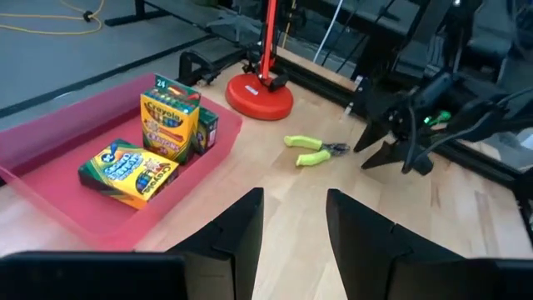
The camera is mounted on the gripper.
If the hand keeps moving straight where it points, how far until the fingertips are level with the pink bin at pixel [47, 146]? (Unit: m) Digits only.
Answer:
0.230
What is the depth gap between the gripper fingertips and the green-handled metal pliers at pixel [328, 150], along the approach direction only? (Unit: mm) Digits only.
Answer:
390
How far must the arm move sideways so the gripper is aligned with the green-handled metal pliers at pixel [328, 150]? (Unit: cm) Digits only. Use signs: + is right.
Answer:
+10.2
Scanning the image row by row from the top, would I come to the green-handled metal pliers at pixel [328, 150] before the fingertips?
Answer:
yes
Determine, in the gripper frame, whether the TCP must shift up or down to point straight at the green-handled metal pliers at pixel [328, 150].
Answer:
down
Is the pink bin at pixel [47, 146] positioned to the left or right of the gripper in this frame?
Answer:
left
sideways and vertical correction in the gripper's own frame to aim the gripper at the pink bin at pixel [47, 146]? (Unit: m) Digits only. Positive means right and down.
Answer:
[-0.298, +0.054]
